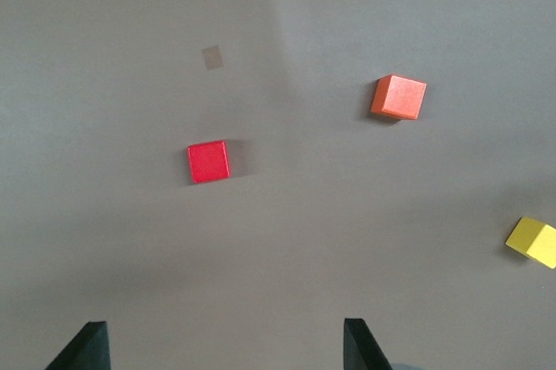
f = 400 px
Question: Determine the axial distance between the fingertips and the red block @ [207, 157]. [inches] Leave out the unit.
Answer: 14.2

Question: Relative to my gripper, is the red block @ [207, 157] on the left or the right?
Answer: left

